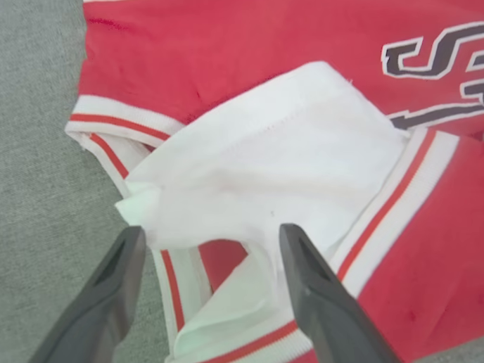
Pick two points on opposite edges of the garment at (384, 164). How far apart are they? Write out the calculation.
True span ≈ 14.3 cm
Edge pixels: (333, 69), (478, 336)
Apparent span = √((478 − 333)² + (336 − 69)²) = 304 px
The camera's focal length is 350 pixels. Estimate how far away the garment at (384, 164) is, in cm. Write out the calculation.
Depth = focal length × true span ÷ apparent span = 350 × 14.3 ÷ 304 = 16.5 cm
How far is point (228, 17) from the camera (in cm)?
19.8
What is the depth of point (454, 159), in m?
0.16
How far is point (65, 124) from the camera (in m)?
0.19
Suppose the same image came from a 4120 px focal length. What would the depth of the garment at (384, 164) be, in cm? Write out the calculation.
Depth = focal length × true span ÷ apparent span = 4120 × 14.3 ÷ 304 = 193.8 cm
